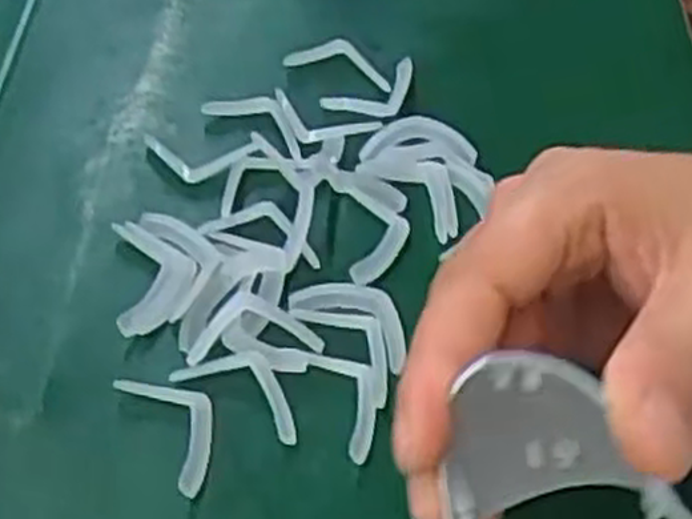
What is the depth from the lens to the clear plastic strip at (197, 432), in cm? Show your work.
Opposite edges: (119, 379), (194, 499)
True size across the line of sight ≈ 4.6 cm
Size in pixels = √((194 − 119)² + (499 − 379)²) = 142 px
Focal length ≈ 1040 px
Depth = focal length × true size ÷ size in pixels = 1040 × 4.6 ÷ 142 = 33.7 cm
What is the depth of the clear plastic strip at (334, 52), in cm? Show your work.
Opposite edges: (282, 58), (390, 86)
True size across the line of sight ≈ 4.8 cm
Size in pixels = √((390 − 282)² + (86 − 58)²) = 112 px
Depth = focal length × true size ÷ size in pixels = 1040 × 4.8 ÷ 112 = 44.6 cm
